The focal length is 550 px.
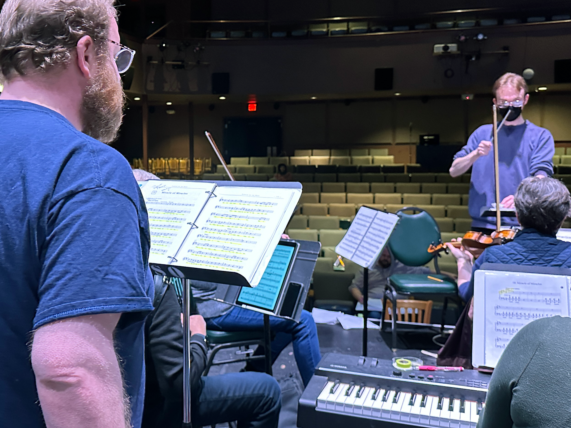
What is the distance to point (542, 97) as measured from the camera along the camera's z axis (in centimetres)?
1249

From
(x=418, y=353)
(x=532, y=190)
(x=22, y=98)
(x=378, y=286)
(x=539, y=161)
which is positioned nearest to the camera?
(x=22, y=98)

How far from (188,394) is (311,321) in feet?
5.03

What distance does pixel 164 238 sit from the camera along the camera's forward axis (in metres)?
1.36

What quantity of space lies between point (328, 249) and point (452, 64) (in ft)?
22.2

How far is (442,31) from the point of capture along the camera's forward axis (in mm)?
10782

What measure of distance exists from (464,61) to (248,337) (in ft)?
31.0

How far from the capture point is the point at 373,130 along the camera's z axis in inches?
527

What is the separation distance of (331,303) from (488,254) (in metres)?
2.92

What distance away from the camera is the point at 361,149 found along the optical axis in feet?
43.9

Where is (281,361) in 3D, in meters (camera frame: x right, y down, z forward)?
(-0.03, 1.00, 3.70)

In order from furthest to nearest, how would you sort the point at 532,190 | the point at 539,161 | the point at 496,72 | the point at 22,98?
the point at 496,72 → the point at 539,161 → the point at 532,190 → the point at 22,98

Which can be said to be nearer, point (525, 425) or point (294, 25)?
point (525, 425)

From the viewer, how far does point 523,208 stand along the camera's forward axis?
7.16 feet

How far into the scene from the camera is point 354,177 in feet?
32.4

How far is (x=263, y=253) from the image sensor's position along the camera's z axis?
1.21m

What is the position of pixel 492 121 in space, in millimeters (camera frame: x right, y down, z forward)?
(4032, -1810, 11076)

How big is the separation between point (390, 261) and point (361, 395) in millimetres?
3153

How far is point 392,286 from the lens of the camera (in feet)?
13.6

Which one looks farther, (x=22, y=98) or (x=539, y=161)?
(x=539, y=161)

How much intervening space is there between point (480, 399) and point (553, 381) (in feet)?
1.81

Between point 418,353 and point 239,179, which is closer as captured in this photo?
point 418,353

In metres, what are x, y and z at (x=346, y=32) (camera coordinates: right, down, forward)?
(1.22, -3.68, 11.34)
